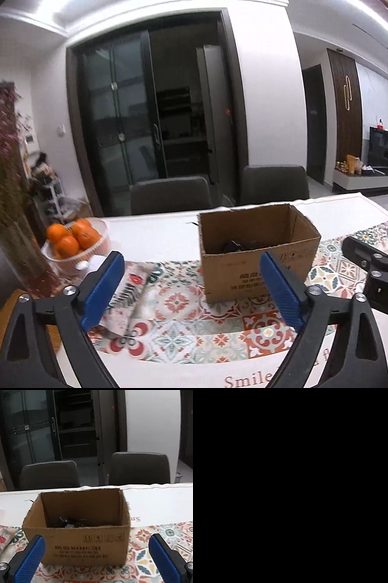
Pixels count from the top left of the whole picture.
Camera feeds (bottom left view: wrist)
the depth at the open brown cardboard box seen at <80, 537>?
10.8 in

Does the camera see point <155, 527> at a greater distance than point <6, 445>? Return a boolean.
False

If I'm looking through this camera, how far away is point <69, 504>?
16.1 in

Please estimate how far the open brown cardboard box seen at <80, 537> lies from point <161, 448>.
56.0 in

Which is closer to the camera if you compare point <2, 466> and point <145, 574>?
Point <145, 574>

Let me know the depth of point <161, 448>.
55.0 in

Report the depth value at point <19, 453>.
62.9 in

